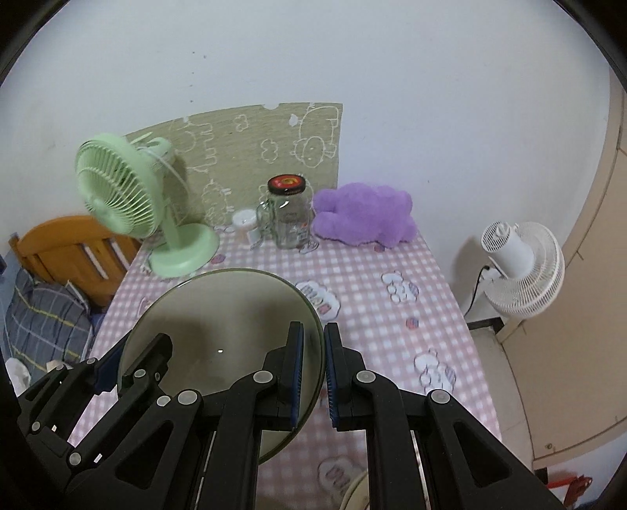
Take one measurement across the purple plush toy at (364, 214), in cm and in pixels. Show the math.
Physical span ~ 12.4 cm
Opposite edges: (363, 243), (366, 184)
Apparent span = sqrt((366 - 363)**2 + (243 - 184)**2) = 59 px
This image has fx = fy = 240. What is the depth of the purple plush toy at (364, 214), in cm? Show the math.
Depth = focal length * physical span / apparent span = 240 * 12.4 / 59 = 50.4 cm
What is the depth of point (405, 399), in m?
0.07
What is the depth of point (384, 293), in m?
0.42
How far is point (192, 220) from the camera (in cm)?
55.2
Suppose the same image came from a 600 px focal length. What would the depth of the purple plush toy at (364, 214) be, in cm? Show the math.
Depth = focal length * physical span / apparent span = 600 * 12.4 / 59 = 126.1 cm
